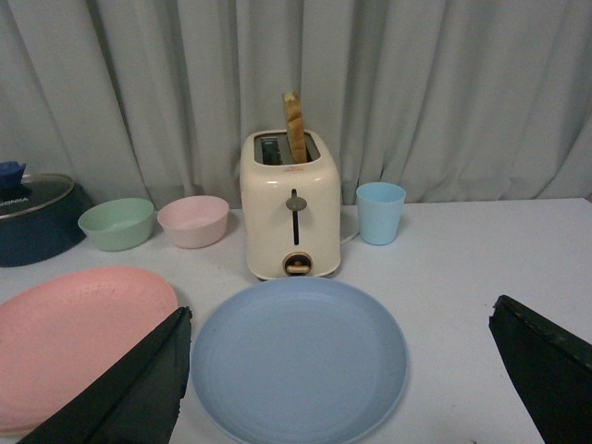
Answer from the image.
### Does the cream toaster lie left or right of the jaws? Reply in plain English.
That's left.

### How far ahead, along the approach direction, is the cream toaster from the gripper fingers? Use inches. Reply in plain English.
That'd be 12.2 inches.

